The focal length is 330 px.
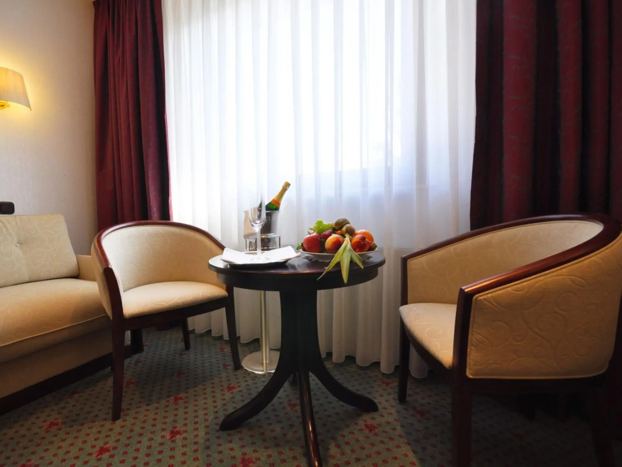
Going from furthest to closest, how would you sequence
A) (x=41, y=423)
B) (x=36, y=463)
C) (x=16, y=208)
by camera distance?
(x=16, y=208) → (x=41, y=423) → (x=36, y=463)

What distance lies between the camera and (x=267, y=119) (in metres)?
2.12

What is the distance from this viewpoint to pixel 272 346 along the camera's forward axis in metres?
2.24

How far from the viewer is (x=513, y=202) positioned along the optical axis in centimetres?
148

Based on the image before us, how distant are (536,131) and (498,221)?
42 centimetres

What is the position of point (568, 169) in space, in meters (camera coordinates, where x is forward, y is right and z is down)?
(1.40, 1.05, -0.26)

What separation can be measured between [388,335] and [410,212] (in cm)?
68

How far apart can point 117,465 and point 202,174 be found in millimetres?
1780

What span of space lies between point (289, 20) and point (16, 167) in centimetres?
220

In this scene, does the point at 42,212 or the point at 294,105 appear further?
the point at 42,212

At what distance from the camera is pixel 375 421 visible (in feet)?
4.63

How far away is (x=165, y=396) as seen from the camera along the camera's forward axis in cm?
162

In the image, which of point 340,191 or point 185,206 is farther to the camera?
point 185,206

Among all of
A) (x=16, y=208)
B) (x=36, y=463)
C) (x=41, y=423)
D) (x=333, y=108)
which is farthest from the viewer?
(x=16, y=208)

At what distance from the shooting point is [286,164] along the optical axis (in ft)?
6.93

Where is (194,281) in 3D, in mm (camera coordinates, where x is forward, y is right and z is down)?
(1990, -702, 291)

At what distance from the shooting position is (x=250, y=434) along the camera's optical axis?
134 cm

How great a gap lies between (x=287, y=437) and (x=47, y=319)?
120cm

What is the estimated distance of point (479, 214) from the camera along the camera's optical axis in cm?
161

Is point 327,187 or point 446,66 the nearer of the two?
point 446,66

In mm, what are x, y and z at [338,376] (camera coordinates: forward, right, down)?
(1828, 146, 779)

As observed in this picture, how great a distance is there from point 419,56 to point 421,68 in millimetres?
58

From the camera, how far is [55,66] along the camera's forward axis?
2603mm
